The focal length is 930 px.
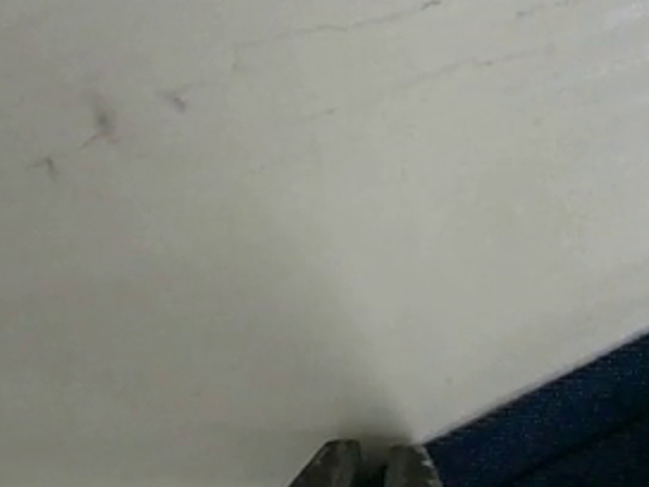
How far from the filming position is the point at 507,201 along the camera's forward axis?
0.13 m

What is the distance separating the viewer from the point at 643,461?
14.0 cm

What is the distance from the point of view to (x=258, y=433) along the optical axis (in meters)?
0.15

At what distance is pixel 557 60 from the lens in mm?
126

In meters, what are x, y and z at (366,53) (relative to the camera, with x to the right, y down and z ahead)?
(0.006, -0.025, 0.128)

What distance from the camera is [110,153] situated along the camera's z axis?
13.6 cm

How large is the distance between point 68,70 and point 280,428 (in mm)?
62

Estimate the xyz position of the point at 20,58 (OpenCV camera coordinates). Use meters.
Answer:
(-0.040, -0.024, 0.132)

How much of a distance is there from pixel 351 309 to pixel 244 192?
0.02 m

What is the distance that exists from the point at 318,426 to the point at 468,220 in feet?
0.14

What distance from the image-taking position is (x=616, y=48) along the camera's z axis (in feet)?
0.41

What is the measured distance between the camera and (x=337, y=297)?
0.463 feet

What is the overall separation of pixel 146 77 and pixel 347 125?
1.09 inches

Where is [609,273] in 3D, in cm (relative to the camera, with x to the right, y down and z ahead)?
(4.3, 0.4, 13.7)

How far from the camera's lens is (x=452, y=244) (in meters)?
0.14

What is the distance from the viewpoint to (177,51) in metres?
0.13

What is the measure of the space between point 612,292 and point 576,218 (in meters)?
0.01

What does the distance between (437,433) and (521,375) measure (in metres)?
0.02
